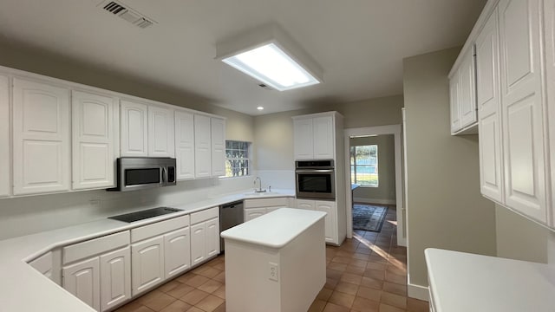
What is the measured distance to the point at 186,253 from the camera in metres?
3.06

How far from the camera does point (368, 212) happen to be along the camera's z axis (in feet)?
20.8

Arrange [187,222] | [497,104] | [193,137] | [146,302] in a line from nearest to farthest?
[497,104], [146,302], [187,222], [193,137]

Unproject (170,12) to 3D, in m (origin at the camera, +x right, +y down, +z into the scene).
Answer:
(-0.80, -1.07, 1.69)

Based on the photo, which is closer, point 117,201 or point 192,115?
point 117,201

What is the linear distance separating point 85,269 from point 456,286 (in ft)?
9.46

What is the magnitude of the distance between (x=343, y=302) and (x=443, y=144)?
199 cm

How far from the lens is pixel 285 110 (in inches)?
198

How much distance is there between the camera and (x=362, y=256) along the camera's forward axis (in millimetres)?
3584

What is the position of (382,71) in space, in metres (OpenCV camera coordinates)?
(1.36, -1.09, 2.93)

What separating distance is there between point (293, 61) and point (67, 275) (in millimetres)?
2808

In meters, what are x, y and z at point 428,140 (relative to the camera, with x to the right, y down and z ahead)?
(1.62, -0.16, 2.42)

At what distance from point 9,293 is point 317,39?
2.65 metres

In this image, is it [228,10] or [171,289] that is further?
[171,289]

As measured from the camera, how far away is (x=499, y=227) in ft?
6.95

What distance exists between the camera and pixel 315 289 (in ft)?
8.14

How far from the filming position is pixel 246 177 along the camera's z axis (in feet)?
17.0

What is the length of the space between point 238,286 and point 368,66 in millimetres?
2781

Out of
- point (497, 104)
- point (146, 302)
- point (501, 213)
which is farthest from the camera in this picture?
point (146, 302)

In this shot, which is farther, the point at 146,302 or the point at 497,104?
the point at 146,302

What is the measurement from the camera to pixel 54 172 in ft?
6.97

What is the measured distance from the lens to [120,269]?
2.35 m

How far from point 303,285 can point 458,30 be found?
2738mm
